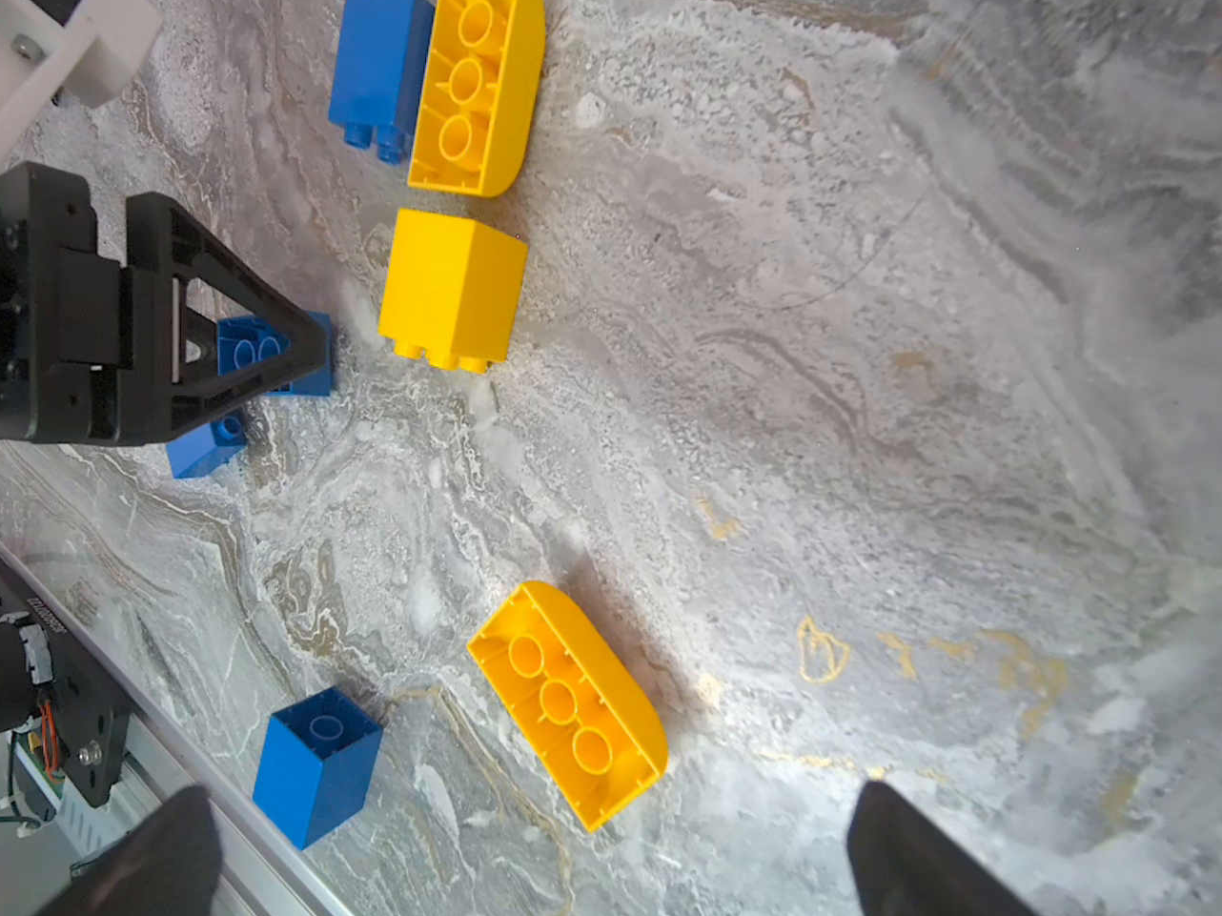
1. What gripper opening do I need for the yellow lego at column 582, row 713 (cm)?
Just about 3.8 centimetres.
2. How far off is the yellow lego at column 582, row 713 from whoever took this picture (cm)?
It's roughly 19.4 centimetres from the lens.
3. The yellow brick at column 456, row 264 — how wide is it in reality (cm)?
It's about 4.4 centimetres across.
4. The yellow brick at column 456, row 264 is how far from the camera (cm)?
The yellow brick at column 456, row 264 sits about 19.8 centimetres away.
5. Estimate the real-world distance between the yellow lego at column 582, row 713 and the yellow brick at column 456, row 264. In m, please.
About 0.133 metres apart.
